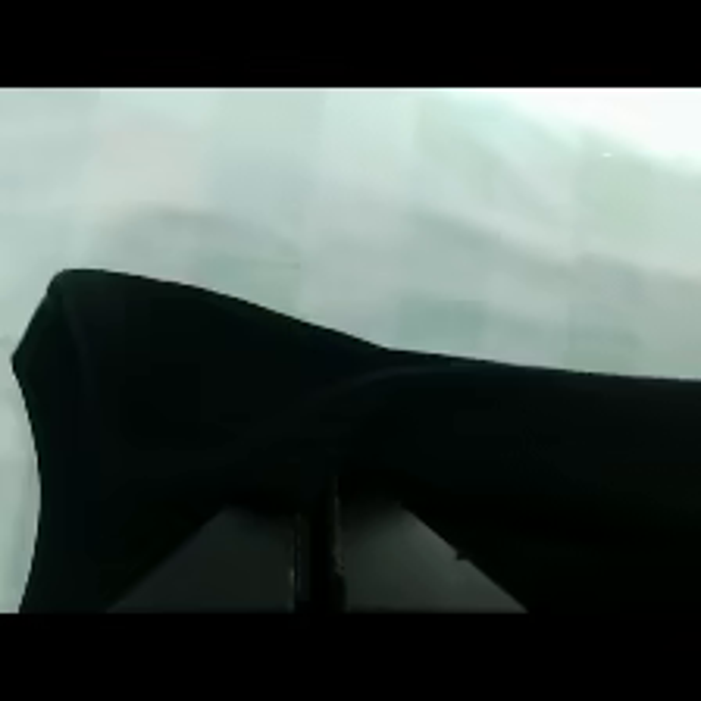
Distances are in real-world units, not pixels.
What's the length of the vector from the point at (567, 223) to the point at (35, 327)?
approx. 21.3 cm

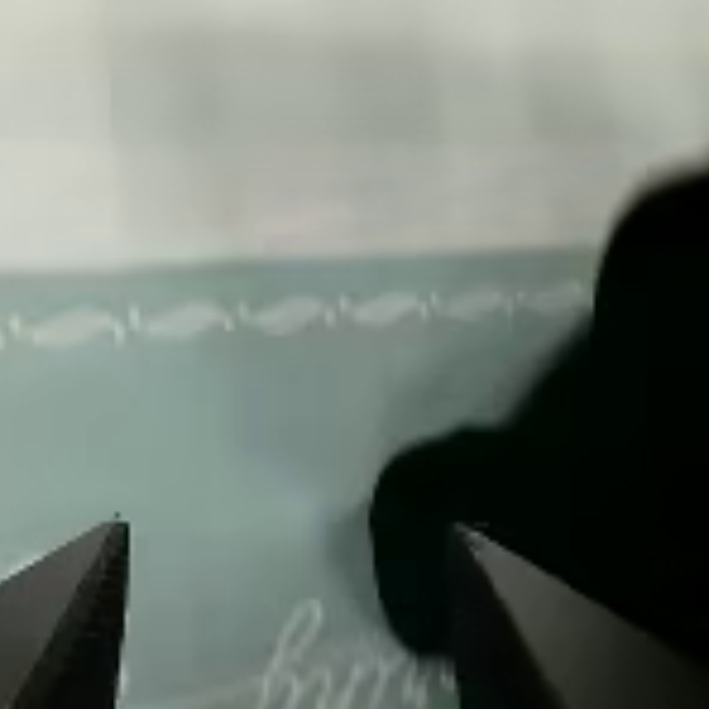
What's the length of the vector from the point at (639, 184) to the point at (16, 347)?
approx. 24.0 cm

